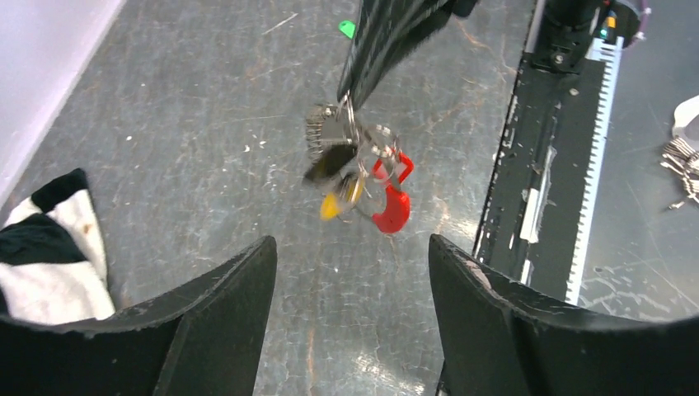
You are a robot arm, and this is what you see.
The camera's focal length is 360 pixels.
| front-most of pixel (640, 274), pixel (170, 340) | Pixel (170, 340). |
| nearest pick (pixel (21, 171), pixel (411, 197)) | Pixel (411, 197). |
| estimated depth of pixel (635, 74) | 498 mm. |
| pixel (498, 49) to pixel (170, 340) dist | 589 mm. |
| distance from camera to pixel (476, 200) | 474 mm. |
